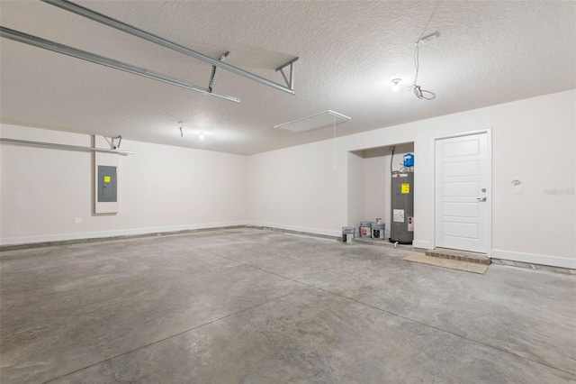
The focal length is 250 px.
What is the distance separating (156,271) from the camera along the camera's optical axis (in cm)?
390

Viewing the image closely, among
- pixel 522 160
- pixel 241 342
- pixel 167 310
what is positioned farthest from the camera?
pixel 522 160

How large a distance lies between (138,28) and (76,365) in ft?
8.84

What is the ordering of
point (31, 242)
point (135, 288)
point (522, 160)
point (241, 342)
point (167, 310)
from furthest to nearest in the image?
1. point (31, 242)
2. point (522, 160)
3. point (135, 288)
4. point (167, 310)
5. point (241, 342)

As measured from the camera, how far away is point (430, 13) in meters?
2.18

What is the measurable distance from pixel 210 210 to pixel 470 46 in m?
8.00

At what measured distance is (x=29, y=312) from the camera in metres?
2.54

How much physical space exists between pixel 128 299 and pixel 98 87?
3028mm

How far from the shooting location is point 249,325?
2.26 m

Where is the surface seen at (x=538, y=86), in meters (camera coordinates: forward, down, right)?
(3.59, -1.51, 3.57)

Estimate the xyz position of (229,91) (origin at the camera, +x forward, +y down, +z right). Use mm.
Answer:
(3857, -1536, -889)

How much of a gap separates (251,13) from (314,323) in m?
2.81

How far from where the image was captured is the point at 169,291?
121 inches

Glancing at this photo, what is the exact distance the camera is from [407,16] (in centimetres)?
222

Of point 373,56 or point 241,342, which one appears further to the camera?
point 373,56

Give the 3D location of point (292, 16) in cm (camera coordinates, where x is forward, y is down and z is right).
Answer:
(224, -156, 4)

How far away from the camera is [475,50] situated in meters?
2.73

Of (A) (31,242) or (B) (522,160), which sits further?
(A) (31,242)

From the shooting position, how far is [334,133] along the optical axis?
6.45 meters

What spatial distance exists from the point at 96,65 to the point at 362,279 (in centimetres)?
436

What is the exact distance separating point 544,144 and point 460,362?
398cm

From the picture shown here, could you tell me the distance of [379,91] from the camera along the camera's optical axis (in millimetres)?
3838

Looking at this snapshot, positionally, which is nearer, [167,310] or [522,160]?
[167,310]
